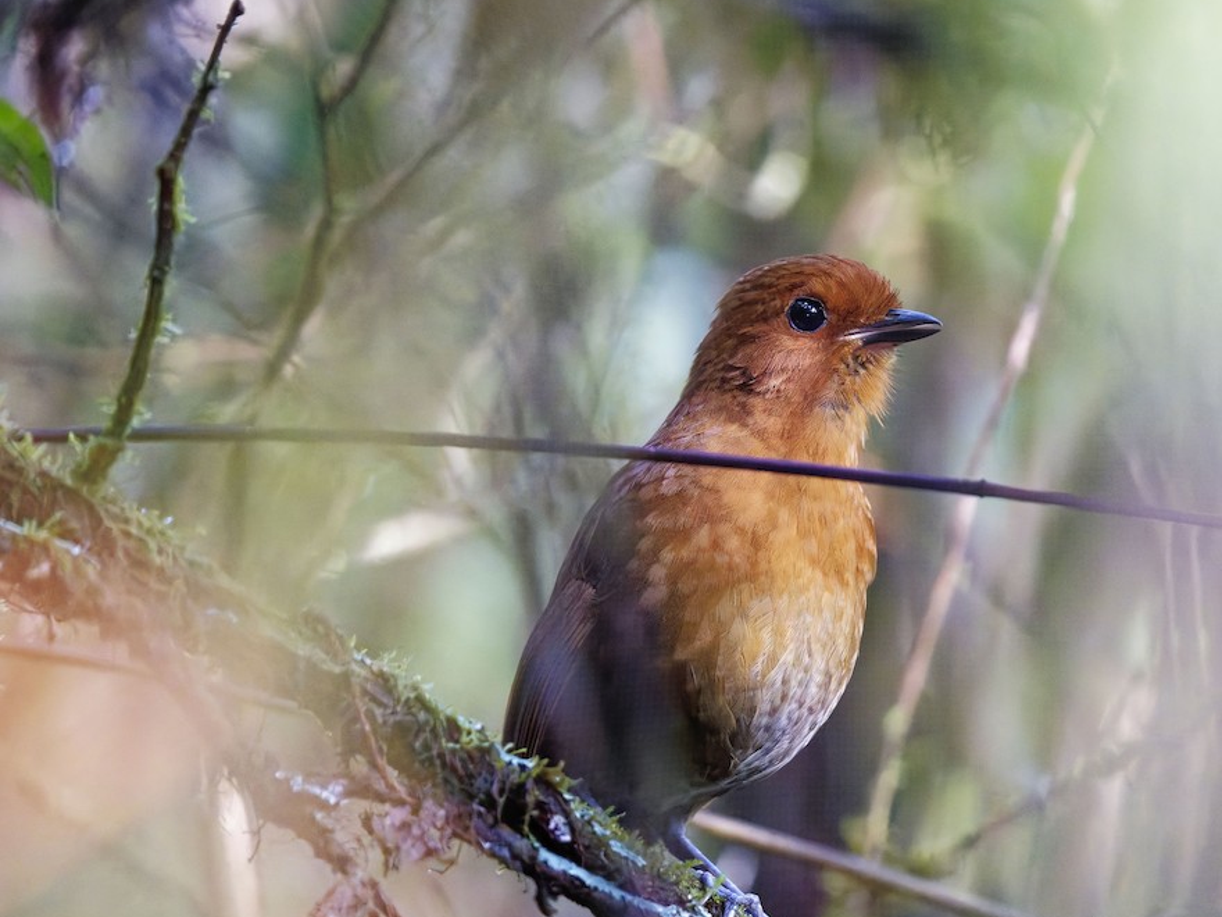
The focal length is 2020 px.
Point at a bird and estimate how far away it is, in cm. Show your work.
Pixel: (724, 564)
Opposite edges: (618, 814), (849, 260)
Size in the image = sqrt((849 - 618)**2 + (814 - 260)**2) = 600 px
Real size ~ 15.6 cm
Depth = focal length * real size / size in the image = 2020 * 15.6 / 600 = 52.5 cm
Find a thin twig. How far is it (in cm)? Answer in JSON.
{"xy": [819, 471], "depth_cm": 41.8}
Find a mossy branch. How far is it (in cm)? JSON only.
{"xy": [153, 273], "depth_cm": 40.8}
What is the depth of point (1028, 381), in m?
0.570
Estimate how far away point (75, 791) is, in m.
0.473
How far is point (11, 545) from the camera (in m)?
0.402
